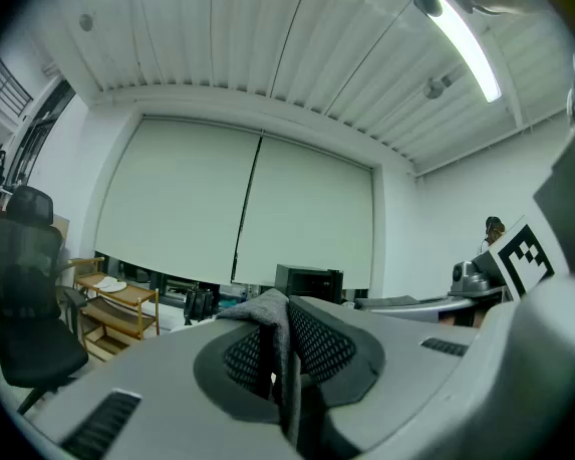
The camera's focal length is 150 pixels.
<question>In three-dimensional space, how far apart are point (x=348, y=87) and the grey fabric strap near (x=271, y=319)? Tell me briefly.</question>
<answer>Just about 210 cm.</answer>
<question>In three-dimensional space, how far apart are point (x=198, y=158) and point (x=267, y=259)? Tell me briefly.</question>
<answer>Just about 135 cm.</answer>
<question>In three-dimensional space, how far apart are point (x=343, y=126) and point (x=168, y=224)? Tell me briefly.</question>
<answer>Just about 243 cm.</answer>
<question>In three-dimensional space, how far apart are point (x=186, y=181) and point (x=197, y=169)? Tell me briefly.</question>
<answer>Just about 18 cm.</answer>
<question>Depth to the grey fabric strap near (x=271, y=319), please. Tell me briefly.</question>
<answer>Maybe 9 cm.</answer>
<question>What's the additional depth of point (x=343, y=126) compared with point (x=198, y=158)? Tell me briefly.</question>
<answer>The gap is 31 cm.</answer>
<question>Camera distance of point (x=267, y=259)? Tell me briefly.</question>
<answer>Estimated at 152 cm.</answer>
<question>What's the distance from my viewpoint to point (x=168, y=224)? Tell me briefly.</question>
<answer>Somewhere near 128 cm.</answer>
